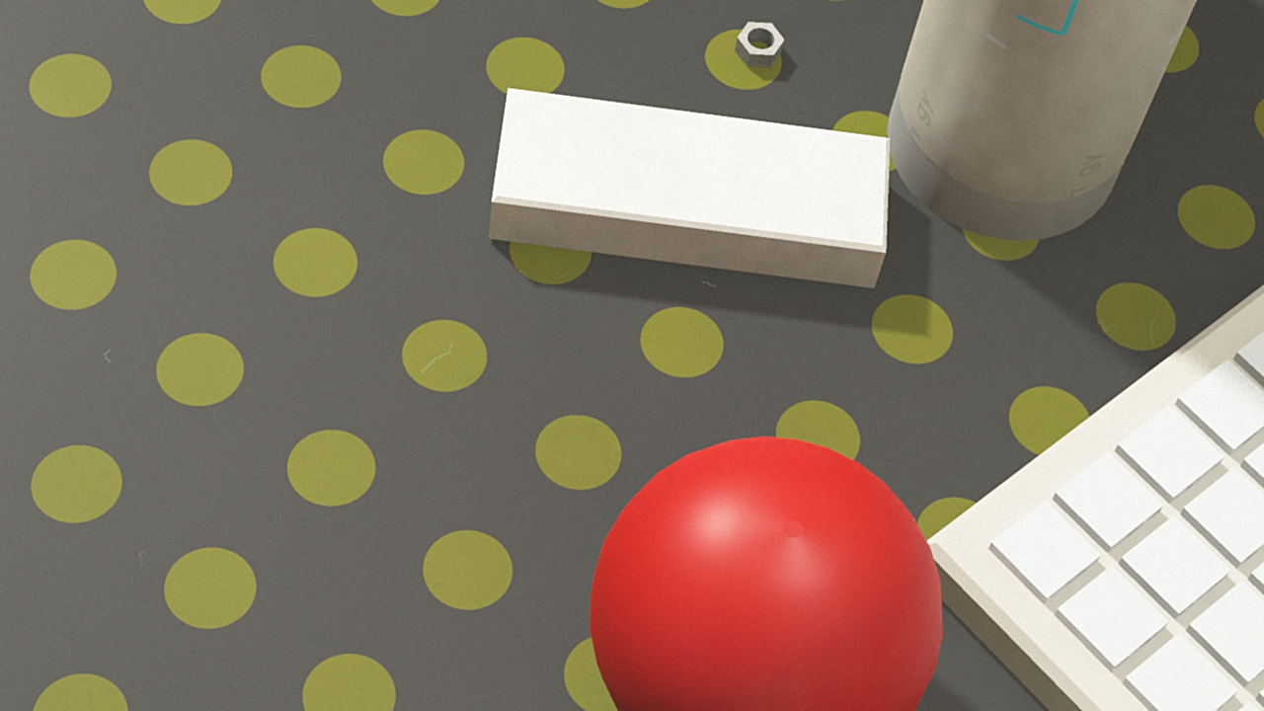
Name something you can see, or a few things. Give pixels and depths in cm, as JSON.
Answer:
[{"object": "nut", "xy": [760, 36], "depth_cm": 58.7}]

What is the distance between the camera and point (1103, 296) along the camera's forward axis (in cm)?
55.9

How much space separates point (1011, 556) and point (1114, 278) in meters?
0.090

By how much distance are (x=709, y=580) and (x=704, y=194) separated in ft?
0.420

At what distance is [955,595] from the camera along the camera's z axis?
506 mm

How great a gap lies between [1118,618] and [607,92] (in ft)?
0.568

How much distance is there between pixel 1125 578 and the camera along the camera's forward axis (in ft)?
1.654

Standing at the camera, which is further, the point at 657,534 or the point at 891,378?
the point at 891,378

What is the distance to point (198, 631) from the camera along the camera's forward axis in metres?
0.492

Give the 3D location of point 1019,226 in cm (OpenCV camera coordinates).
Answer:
(8.8, -2.9, 56.1)

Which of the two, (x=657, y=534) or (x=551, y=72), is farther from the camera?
(x=551, y=72)

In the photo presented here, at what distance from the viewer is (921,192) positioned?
1.857 ft

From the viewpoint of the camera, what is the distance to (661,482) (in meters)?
0.461

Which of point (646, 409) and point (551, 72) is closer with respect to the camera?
point (646, 409)

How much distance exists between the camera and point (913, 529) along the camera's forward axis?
459mm

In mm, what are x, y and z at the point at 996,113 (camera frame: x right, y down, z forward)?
(78, -52, 531)

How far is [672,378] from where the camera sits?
0.536 m

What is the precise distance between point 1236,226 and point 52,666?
28.3 centimetres
